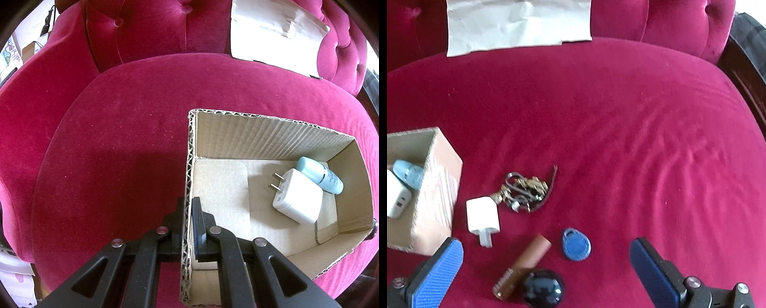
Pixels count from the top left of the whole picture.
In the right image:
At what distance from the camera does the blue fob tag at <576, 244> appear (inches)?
6.7

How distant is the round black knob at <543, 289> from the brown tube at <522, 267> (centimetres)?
3.2

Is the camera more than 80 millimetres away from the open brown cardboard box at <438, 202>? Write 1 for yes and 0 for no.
1

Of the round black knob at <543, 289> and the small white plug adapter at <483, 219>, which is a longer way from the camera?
small white plug adapter

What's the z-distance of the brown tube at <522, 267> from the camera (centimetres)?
15.3

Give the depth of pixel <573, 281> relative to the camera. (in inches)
6.0

